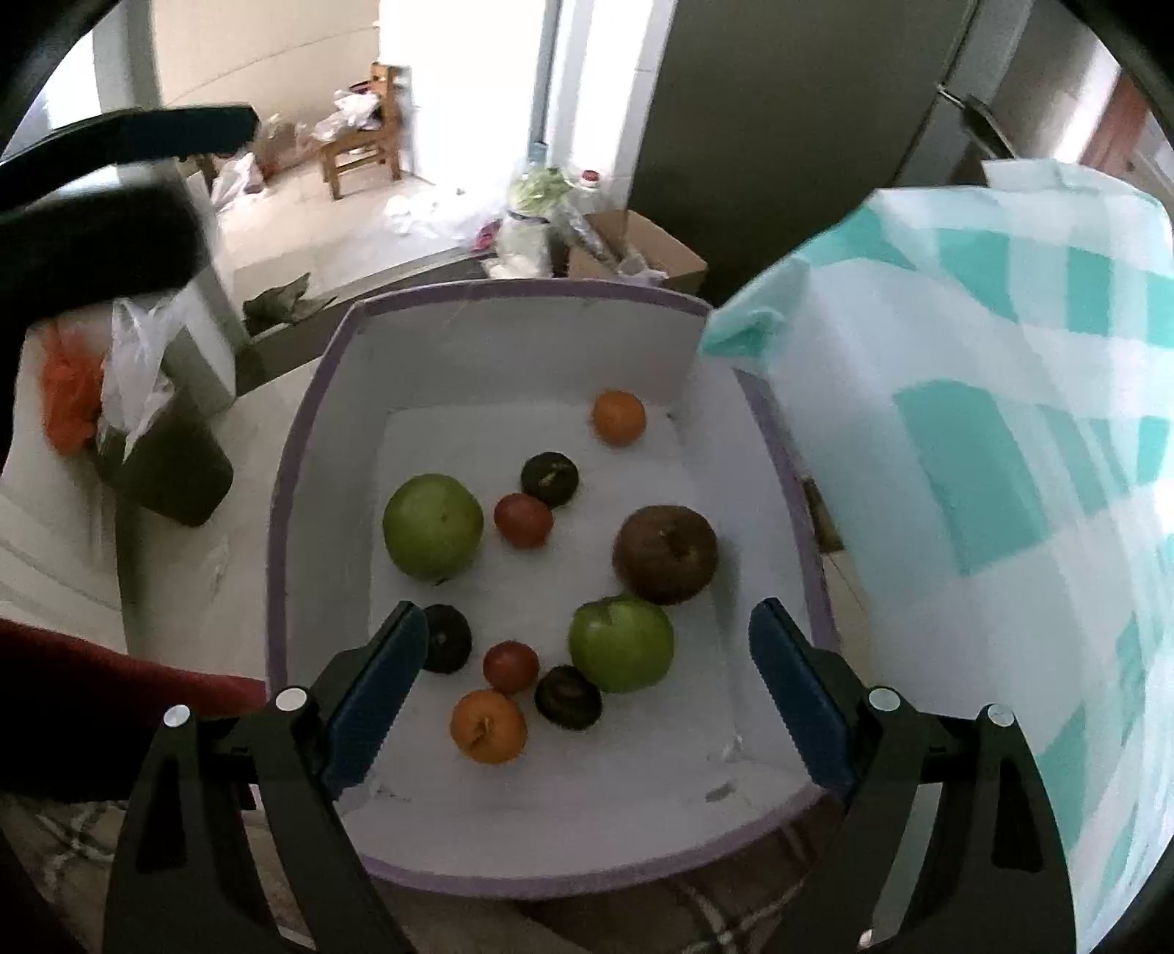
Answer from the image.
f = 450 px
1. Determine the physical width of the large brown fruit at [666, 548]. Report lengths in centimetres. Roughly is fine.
7 centimetres
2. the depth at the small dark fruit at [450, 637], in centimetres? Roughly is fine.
25 centimetres
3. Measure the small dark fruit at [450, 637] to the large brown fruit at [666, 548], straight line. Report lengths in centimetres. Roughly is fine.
14 centimetres
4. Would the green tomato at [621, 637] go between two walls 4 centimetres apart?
nope
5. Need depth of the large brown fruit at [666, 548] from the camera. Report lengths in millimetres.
265 millimetres
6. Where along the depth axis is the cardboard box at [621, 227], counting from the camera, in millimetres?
979 millimetres
